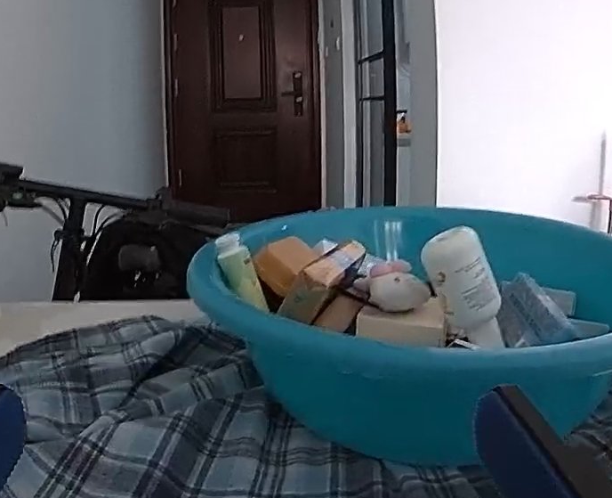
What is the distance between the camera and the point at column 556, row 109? 1.609 m
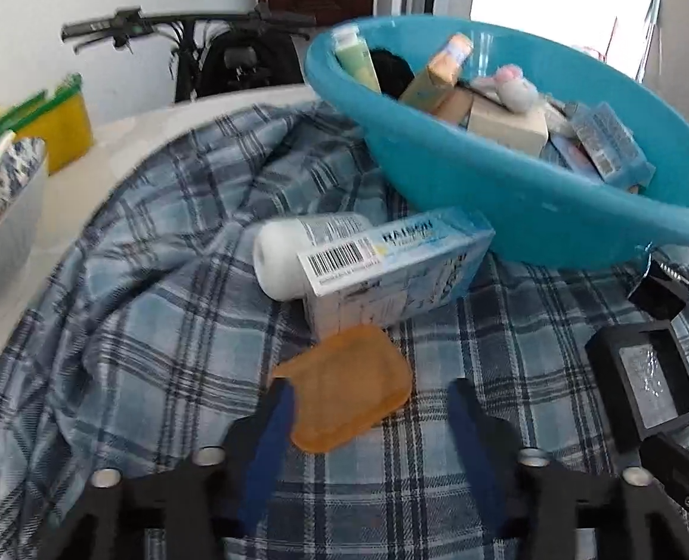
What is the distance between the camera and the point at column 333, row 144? 0.290 m
